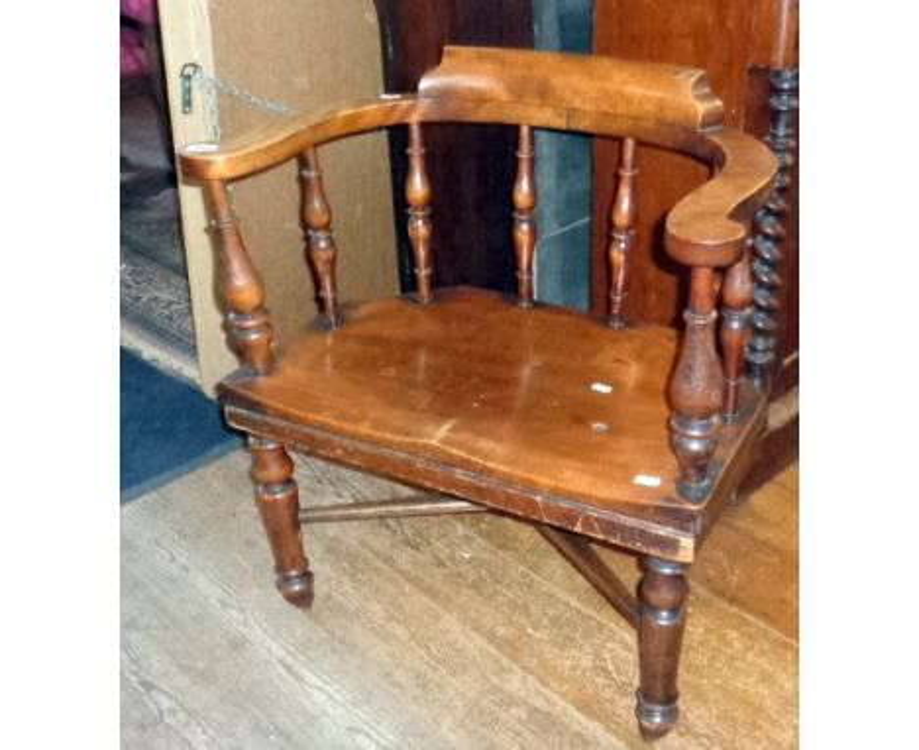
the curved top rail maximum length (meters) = 0.4
